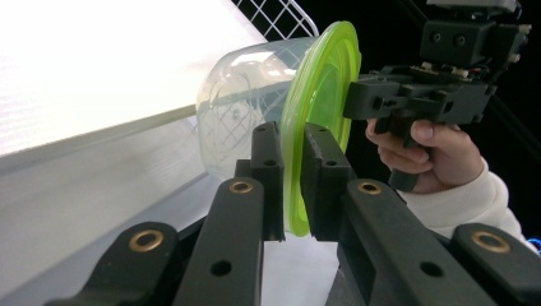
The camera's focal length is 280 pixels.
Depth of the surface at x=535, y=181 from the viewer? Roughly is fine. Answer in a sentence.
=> The distance between the lens and the surface at x=535, y=181 is 102 cm.
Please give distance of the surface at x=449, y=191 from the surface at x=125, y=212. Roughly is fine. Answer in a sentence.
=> Between the surface at x=449, y=191 and the surface at x=125, y=212, the distance is 34 cm.
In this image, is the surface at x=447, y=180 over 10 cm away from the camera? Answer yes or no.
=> yes
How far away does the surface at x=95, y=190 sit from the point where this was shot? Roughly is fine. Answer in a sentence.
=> The surface at x=95, y=190 appears at a camera distance of 29 cm.
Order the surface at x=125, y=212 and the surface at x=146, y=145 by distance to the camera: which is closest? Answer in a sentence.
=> Of the surface at x=125, y=212 and the surface at x=146, y=145, nearest the camera position is the surface at x=125, y=212.
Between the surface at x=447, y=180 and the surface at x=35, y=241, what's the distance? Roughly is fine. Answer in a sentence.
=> The distance from the surface at x=447, y=180 to the surface at x=35, y=241 is 38 cm.
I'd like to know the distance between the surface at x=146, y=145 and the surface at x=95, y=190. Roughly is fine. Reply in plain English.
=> Straight-line distance, the surface at x=146, y=145 to the surface at x=95, y=190: 9 cm.
